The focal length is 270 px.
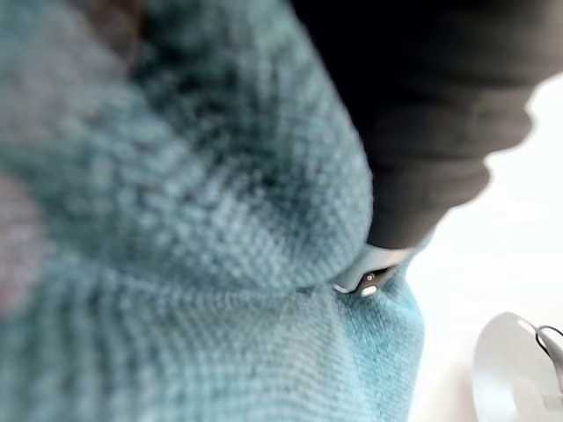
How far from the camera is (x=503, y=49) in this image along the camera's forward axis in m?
0.049

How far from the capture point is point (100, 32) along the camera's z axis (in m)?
0.041

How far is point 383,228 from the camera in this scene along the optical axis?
0.265ft

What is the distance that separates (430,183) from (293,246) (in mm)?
39

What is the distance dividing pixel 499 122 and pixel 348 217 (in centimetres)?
4.0

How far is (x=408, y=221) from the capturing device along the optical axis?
78 millimetres

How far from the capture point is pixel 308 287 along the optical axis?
2.95 inches

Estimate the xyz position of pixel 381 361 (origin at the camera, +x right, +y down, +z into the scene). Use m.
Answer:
(0.033, 0.051, 0.096)

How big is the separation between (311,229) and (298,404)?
0.132 ft

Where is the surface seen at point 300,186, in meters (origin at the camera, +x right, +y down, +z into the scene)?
(0.002, -0.007, 0.057)

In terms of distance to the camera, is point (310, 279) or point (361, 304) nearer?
point (310, 279)

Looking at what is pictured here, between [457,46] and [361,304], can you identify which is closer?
[457,46]

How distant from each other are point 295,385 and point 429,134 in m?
0.065

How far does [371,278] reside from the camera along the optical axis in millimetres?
95

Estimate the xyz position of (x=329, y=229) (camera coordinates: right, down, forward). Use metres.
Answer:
(0.009, 0.002, 0.063)

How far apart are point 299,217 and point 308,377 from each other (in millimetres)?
39

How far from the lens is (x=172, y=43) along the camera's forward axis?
43 mm

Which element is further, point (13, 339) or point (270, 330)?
point (270, 330)

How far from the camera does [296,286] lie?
6.9cm

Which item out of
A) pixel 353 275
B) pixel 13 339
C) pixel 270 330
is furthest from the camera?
pixel 353 275

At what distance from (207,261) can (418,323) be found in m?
0.097

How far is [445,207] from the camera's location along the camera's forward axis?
2.89 inches

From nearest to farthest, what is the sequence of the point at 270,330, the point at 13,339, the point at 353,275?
the point at 13,339 < the point at 270,330 < the point at 353,275
